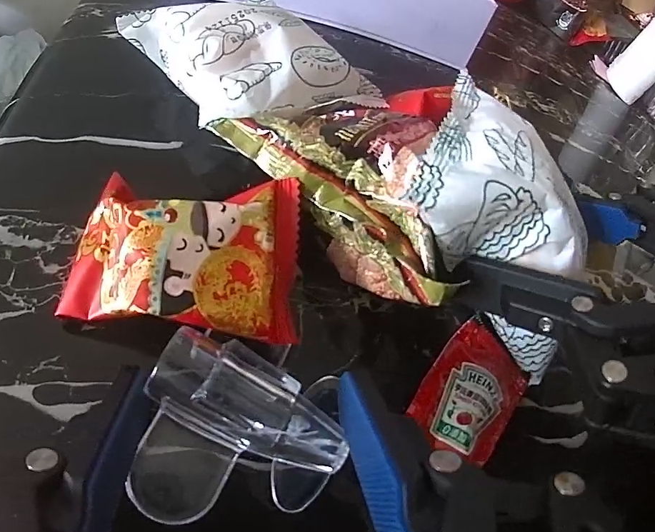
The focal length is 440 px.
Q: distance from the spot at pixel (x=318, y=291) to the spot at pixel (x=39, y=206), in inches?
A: My estimate is 4.3 inches.
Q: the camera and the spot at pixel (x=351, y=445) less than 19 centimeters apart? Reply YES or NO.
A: YES
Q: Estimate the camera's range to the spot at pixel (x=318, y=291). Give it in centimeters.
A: That's 15.6 centimeters.
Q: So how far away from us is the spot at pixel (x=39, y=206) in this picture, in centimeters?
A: It's roughly 13.8 centimeters from the lens.
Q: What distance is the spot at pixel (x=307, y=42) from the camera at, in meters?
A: It's about 0.170 meters away.
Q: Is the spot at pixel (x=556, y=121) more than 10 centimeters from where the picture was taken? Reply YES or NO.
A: YES
